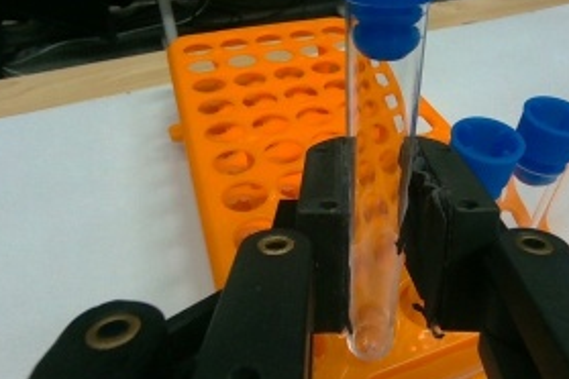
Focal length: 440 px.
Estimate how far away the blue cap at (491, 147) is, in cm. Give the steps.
Physical span ≈ 1.4 cm
Opposite edges: (468, 118), (511, 173)
Apparent span = √((511 − 468)² + (173 − 118)²) = 70 px
Depth = focal length × physical span / apparent span = 440 × 1.4 / 70 = 8.8 cm
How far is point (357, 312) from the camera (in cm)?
9.6
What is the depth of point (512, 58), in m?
0.38
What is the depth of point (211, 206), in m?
0.17
